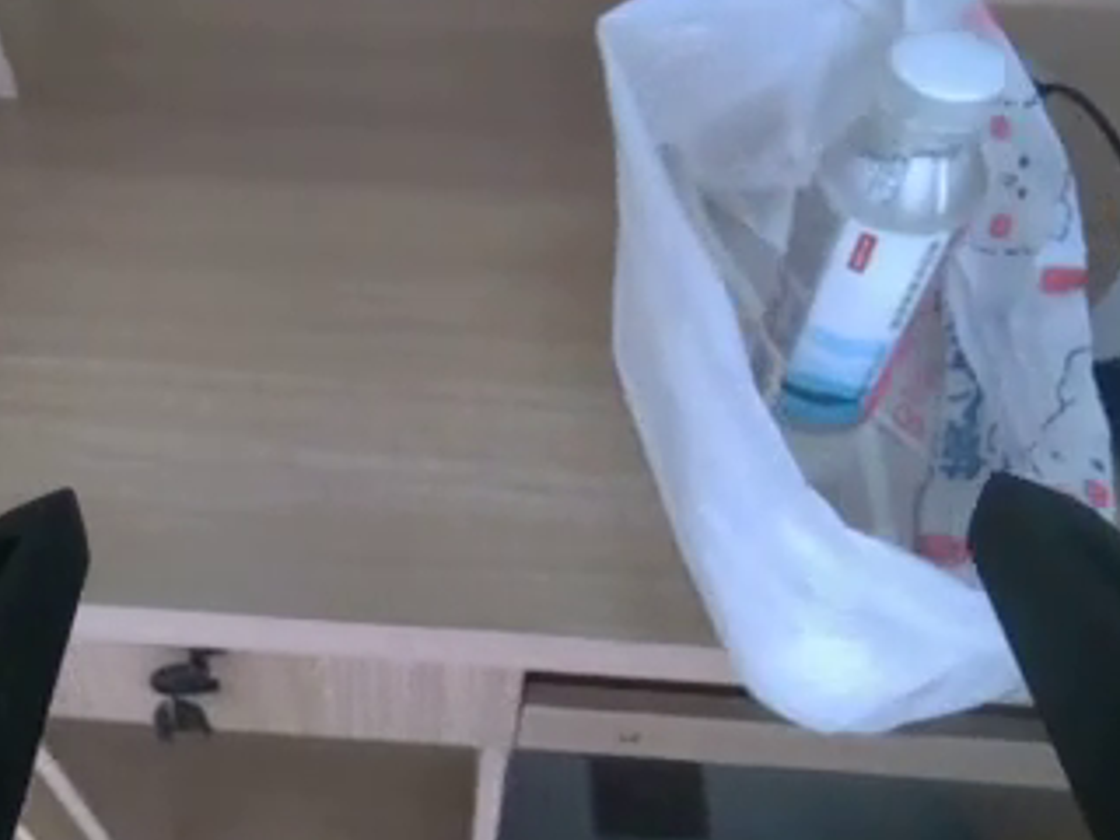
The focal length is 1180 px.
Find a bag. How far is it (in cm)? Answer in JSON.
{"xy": [747, 43], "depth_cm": 54.0}
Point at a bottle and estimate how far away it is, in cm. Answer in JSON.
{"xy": [887, 204], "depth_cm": 37.6}
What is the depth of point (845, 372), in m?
0.435
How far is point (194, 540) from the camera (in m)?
0.488
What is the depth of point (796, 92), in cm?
56.8
